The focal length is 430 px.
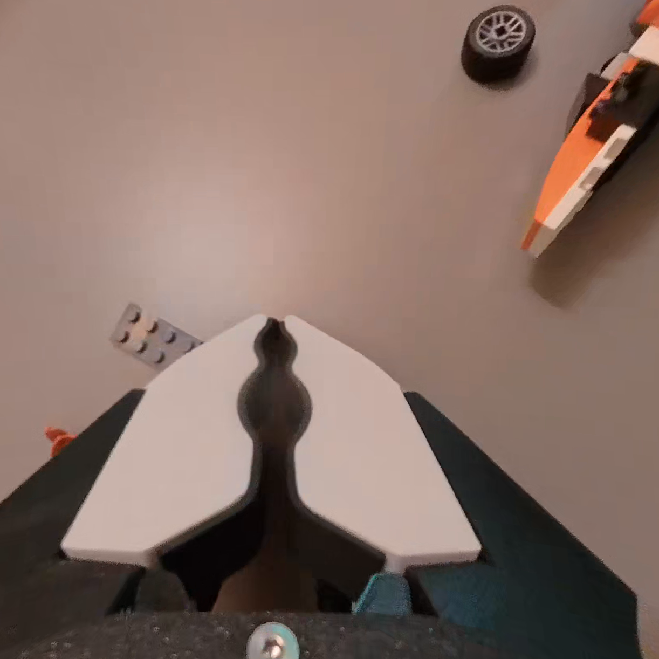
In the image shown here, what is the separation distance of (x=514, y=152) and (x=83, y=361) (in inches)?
6.51

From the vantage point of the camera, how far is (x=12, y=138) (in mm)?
173

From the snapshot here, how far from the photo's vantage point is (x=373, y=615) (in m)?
0.052

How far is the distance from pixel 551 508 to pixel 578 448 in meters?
0.019

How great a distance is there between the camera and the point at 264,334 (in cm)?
11.5

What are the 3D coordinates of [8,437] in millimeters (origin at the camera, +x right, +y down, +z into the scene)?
(-119, 40, 146)

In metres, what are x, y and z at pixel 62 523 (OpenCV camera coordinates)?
(-0.041, 0.030, 0.060)

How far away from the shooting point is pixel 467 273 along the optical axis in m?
0.146

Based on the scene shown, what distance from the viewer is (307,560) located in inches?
2.81

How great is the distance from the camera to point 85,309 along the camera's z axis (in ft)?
0.507

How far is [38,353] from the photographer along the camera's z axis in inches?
5.99

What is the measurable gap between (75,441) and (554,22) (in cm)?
19.3

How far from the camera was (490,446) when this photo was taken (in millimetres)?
135

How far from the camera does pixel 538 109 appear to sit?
0.512ft

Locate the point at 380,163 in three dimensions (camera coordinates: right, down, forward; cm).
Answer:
(1.6, -5.6, 15.7)
